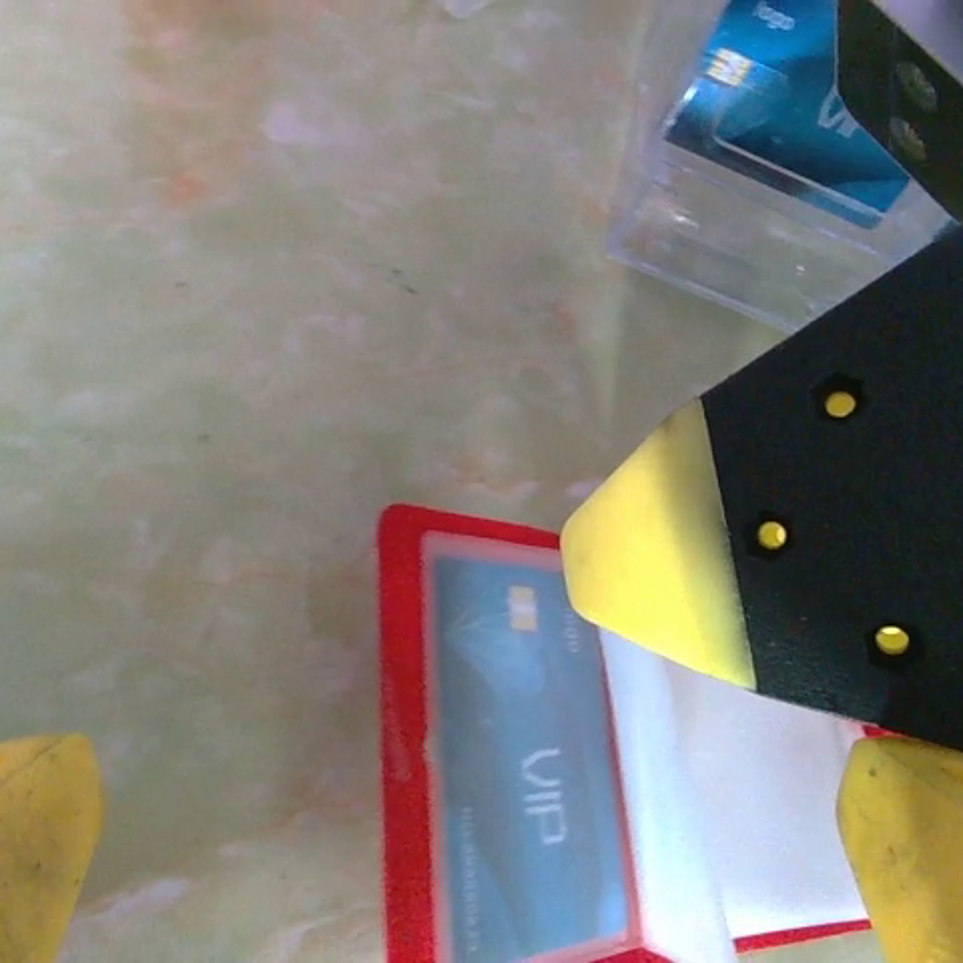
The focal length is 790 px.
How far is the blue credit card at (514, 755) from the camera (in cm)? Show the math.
Real size ≈ 4.5 cm
Endpoints: (442, 758), (613, 753)
Apparent size = √((613 - 442)² + (758 - 753)²) = 171 px
Depth = focal length · real size / apparent size = 790 · 4.5 / 171 = 20.8 cm
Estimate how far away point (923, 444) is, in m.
0.085
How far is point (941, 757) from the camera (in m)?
0.084
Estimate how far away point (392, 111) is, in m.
0.266
